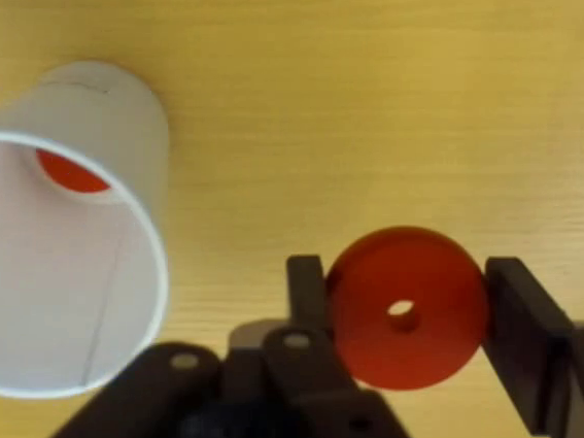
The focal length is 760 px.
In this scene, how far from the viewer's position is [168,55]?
28.9 cm

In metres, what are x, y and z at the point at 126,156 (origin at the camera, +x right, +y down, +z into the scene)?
(-0.049, -0.019, 0.221)

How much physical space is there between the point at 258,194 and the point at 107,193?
0.064 metres

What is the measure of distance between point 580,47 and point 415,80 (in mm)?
62

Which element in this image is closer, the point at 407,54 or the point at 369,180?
the point at 407,54

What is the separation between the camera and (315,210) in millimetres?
323

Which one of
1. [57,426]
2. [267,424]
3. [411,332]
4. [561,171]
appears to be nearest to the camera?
[267,424]

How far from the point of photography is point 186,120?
30.3cm

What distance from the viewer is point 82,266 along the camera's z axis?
0.282 metres

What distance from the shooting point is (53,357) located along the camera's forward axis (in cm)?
24.1

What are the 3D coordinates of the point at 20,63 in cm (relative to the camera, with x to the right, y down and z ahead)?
(-10.6, -6.1, 29.1)

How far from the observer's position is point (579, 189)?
1.043ft

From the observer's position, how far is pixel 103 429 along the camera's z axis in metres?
0.102

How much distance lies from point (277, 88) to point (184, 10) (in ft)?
0.151

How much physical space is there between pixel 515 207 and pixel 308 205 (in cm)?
8.7

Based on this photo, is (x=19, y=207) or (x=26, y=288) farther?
(x=19, y=207)

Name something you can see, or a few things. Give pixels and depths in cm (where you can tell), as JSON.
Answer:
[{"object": "white cup", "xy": [9, 269], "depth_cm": 26.8}, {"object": "orange ring", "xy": [402, 357]}]

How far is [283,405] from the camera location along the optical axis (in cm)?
11.1
